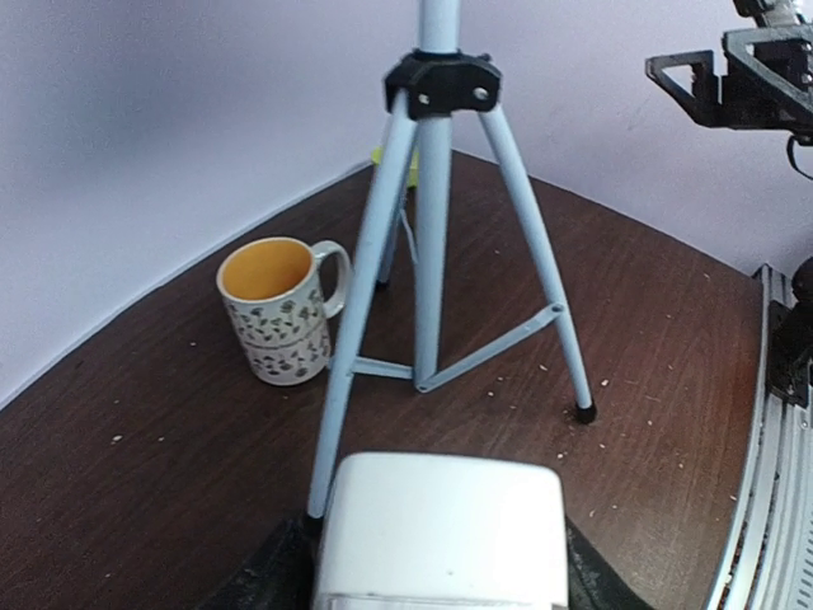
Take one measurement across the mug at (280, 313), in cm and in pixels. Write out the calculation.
Real size ≈ 13.8 cm
Opposite edges: (274, 383), (287, 238)
Apparent size = √((287 − 274)² + (383 − 238)²) = 146 px
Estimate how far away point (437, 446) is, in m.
0.365
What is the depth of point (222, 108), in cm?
49.4
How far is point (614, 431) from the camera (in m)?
0.373
